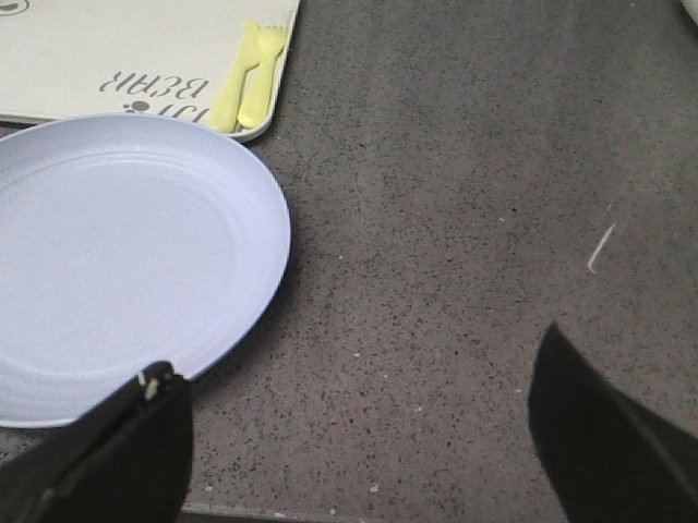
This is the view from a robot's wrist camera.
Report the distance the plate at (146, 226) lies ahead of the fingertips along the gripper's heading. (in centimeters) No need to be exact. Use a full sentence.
Moving straight along its axis, the tool tip reaches the level of the plate at (146, 226) after 24 cm.
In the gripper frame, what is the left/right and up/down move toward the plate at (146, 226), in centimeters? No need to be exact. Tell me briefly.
You'd move 13 cm left and 4 cm down.
